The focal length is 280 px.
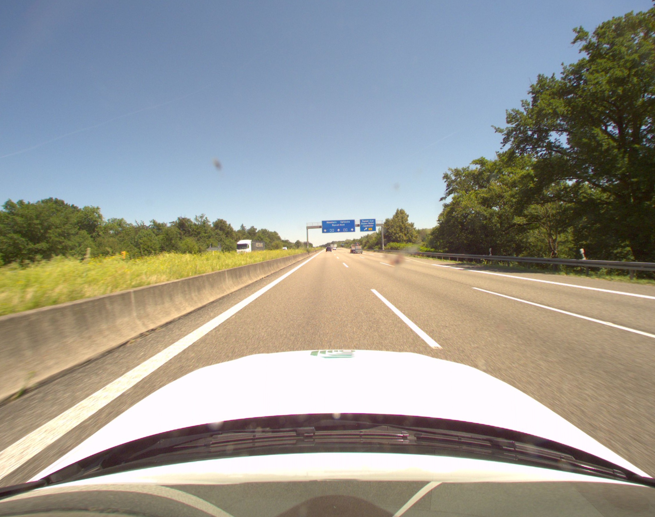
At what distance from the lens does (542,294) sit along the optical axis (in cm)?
840

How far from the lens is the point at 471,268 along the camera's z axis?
1919cm

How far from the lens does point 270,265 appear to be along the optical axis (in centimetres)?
1666

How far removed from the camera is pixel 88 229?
75.6 metres

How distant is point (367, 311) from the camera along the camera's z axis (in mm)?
6624

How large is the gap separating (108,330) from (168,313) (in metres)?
1.51

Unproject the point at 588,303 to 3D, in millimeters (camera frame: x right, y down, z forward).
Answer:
(6727, 1123, 7135)

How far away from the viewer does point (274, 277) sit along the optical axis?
47.1 ft

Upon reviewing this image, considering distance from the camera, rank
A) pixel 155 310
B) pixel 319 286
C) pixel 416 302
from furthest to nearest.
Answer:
1. pixel 319 286
2. pixel 416 302
3. pixel 155 310

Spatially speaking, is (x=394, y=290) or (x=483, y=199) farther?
(x=483, y=199)

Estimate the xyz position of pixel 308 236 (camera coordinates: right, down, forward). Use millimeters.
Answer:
(-5350, -6167, 76751)

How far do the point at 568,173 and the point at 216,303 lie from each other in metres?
20.2

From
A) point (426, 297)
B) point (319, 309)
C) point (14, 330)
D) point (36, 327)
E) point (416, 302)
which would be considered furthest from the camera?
point (426, 297)

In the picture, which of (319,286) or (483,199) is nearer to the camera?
(319,286)

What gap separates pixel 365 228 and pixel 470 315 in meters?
71.3

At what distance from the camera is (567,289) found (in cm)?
935

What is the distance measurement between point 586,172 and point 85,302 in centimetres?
2161

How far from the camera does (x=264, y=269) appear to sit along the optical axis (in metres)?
15.0

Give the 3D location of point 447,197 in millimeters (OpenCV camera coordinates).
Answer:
(18007, -9073, 41065)

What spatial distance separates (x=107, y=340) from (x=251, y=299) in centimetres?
431

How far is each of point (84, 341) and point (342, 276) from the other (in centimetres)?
1133

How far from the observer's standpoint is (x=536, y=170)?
862 inches

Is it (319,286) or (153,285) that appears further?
(319,286)
